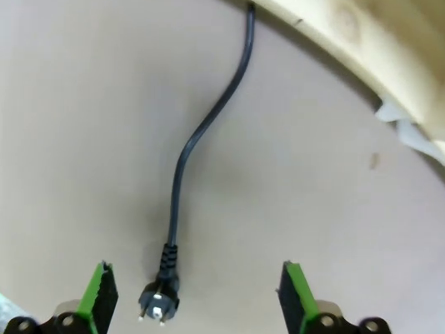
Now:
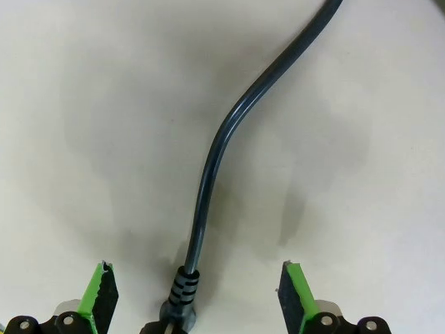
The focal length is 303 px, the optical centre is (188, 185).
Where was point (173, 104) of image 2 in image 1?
[156, 138]
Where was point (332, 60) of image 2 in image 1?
[244, 103]
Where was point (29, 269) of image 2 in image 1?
[62, 259]
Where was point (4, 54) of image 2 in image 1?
[50, 111]
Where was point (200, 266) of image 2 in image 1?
[181, 240]
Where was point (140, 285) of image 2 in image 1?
[142, 259]
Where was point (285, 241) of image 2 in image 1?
[232, 217]
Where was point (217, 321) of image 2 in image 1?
[198, 283]
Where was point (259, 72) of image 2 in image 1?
[202, 116]
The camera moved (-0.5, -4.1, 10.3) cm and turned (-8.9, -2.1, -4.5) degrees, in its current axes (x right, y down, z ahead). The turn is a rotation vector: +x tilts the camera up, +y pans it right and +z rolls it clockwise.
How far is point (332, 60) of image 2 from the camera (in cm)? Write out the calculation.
Match in image 1: (244, 103)
Lens distortion: too large to triangulate
Depth ≈ 12.0 cm
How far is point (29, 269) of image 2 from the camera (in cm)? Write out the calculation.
Match in image 1: (62, 259)
Lens distortion: too large to triangulate
Depth ≈ 19.3 cm
